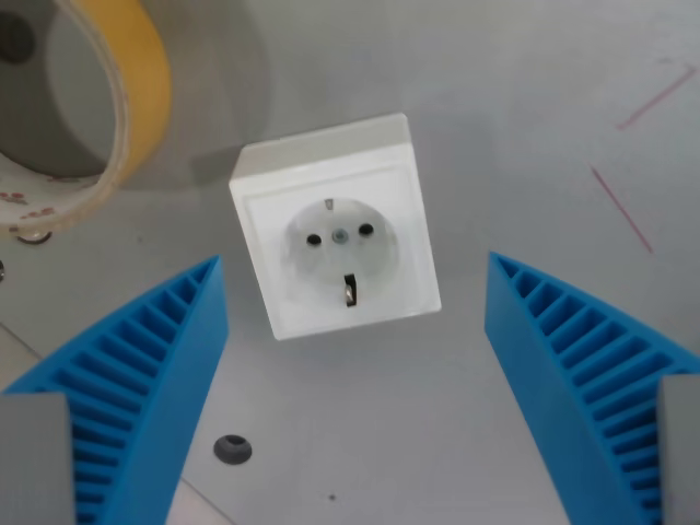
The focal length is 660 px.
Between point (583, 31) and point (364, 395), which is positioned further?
point (364, 395)

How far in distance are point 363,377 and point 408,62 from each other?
0.451 feet

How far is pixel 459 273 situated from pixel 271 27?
0.400 feet

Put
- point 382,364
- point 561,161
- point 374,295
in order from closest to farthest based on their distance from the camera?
point 374,295 < point 561,161 < point 382,364

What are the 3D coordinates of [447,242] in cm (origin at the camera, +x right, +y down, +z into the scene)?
(3.9, -1.1, 27.2)

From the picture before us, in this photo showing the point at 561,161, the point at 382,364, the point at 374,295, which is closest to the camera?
the point at 374,295

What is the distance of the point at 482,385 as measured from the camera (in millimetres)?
300

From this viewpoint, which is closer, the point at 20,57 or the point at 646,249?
the point at 20,57

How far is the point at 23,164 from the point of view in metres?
0.257

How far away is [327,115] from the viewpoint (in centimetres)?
25.1

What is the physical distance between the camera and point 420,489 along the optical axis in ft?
1.064

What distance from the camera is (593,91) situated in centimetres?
24.8

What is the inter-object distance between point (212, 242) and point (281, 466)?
0.388ft

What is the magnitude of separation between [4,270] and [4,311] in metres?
0.019

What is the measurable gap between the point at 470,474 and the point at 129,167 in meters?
0.212

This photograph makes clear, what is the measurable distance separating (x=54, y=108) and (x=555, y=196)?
19.5cm

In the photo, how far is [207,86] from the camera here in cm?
24.7

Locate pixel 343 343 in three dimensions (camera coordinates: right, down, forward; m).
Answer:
(-0.004, 0.033, 0.291)

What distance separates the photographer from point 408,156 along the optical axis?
0.211m

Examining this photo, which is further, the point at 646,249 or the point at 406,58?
the point at 646,249

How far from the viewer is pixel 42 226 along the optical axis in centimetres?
21.5

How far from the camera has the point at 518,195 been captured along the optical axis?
264mm

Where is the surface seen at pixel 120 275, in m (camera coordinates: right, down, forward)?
(-0.097, 0.002, 0.278)
